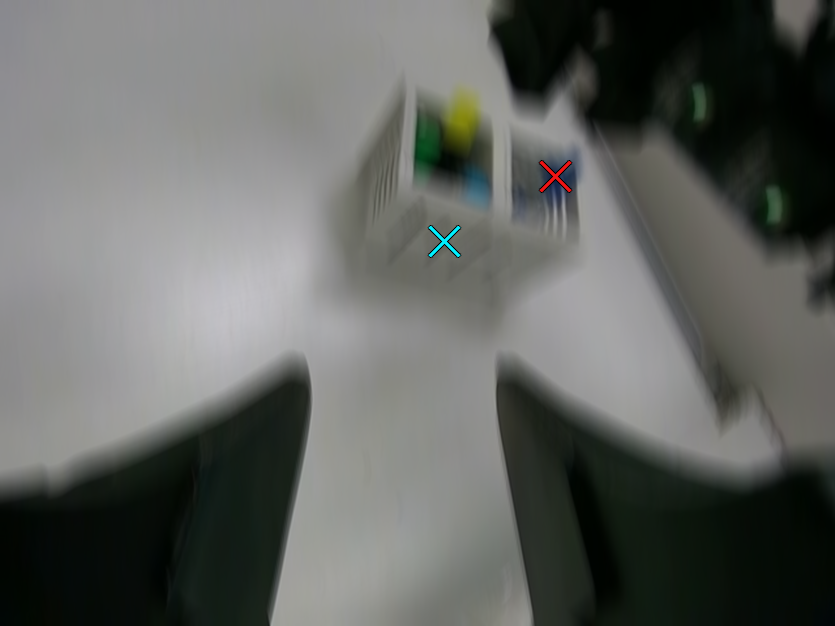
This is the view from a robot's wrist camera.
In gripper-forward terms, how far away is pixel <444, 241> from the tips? Approx. 263 mm.
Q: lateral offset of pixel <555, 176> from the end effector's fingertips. Right: 132 mm.
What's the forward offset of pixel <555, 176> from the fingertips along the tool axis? Approx. 320 mm.
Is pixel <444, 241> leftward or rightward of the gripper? Right.
